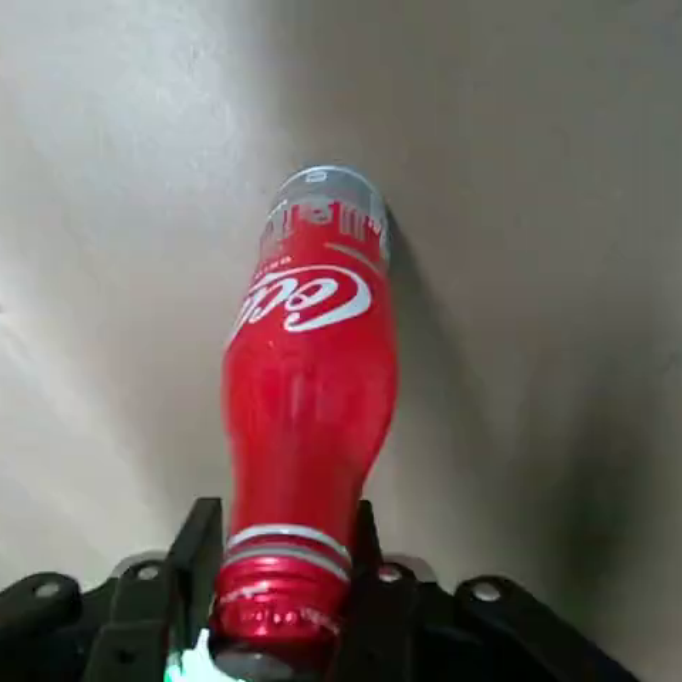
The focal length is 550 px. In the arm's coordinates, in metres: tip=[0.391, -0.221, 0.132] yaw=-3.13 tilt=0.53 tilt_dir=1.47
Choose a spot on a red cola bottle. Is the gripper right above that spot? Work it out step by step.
Red cola bottle: pixel (309, 426)
Where the gripper would land: (319, 280)
Offset right in the picture: about 0.007 m
Offset up in the picture: about 0.042 m, after correcting for the viewing angle (in raw pixels, the point is below the landing spot)
Picture right, in the arm's axes = (cos(yaw), sin(yaw)) = (cos(-3.13), sin(-3.13)) = (-1.000, -0.012)
Picture up, in the arm's axes = (-sin(yaw), cos(yaw)) = (0.012, -1.000)
Move = offset right * picture right + offset up * picture up = 0.007 * (-1.000, -0.012) + 0.042 * (0.012, -1.000) = (-0.006, -0.042) m
New position = tip + move = (0.391, -0.221) + (-0.006, -0.042) = (0.385, -0.263) m
Distance to move = sqrt((-0.006)^2 + (-0.042)^2) = 0.042 m
Lined up (within 0.02 m)? 0.042 >= 0.02, so no
